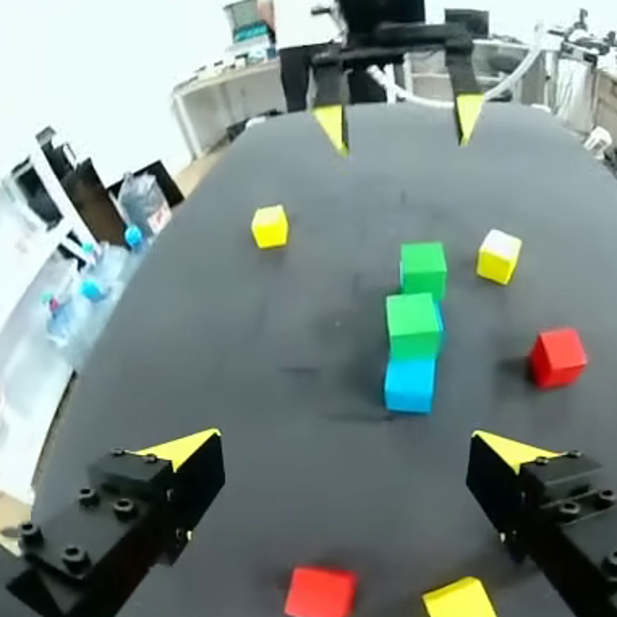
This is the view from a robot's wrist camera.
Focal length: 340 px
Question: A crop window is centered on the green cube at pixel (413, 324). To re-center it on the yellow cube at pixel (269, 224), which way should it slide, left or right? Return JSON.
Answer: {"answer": "left"}

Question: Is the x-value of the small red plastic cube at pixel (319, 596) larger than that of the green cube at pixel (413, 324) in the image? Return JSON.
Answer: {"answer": "no"}

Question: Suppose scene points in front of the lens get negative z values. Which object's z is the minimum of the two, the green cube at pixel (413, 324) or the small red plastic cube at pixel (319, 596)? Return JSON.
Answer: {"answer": "the green cube"}

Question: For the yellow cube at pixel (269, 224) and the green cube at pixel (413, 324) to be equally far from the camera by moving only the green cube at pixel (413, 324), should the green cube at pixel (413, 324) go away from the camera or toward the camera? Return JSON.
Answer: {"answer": "away from the camera"}

